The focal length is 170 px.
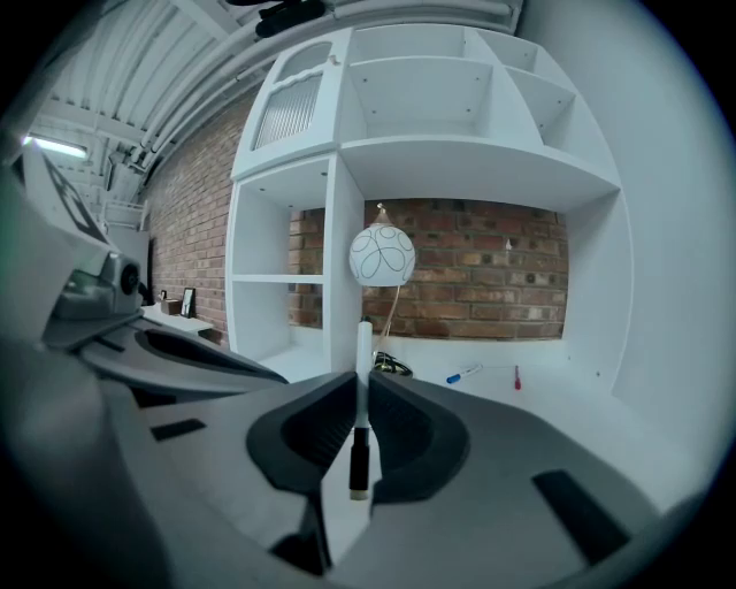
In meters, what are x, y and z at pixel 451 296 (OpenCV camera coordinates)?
(0.279, 0.026, 0.536)

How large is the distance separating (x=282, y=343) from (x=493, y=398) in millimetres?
628

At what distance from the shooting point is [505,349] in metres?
0.43

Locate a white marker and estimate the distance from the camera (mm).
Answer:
(363, 350), 114 mm

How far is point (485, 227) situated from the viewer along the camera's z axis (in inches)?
19.44

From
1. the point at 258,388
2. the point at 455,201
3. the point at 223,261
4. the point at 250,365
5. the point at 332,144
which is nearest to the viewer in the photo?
the point at 258,388

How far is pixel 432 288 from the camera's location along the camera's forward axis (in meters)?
0.55

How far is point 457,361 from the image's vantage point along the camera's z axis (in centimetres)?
46.3

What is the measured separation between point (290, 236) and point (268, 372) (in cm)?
67.6

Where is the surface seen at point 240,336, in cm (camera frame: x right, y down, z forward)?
(-32.5, 12.6, 38.6)

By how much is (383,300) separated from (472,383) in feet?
1.20

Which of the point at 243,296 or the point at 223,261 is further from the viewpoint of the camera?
the point at 223,261

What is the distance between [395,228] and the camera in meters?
0.31

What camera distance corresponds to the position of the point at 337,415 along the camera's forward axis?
0.09 metres

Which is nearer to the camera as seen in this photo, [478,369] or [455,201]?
[478,369]

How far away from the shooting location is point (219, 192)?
0.79 meters

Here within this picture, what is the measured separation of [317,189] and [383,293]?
37.9 cm

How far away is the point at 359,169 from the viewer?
0.35 m
